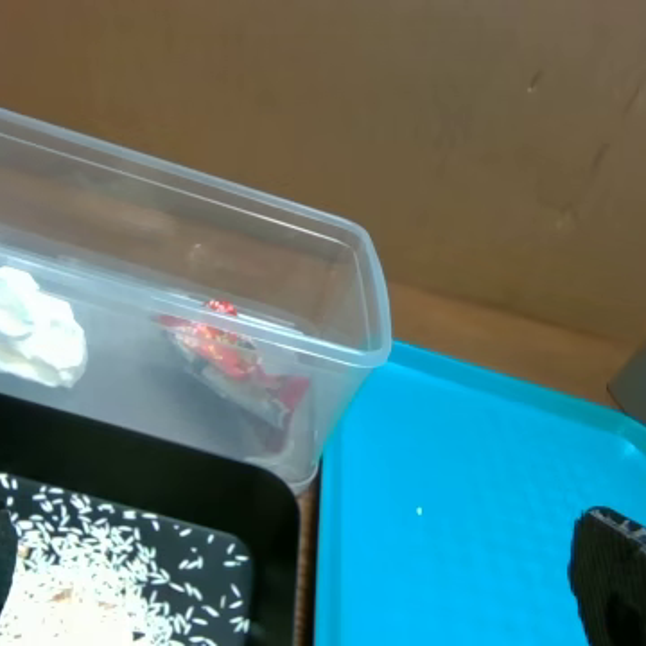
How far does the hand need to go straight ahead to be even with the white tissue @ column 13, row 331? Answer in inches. 6.9 inches
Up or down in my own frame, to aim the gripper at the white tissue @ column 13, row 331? Down
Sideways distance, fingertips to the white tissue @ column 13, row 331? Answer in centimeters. Left: 13.4 centimeters
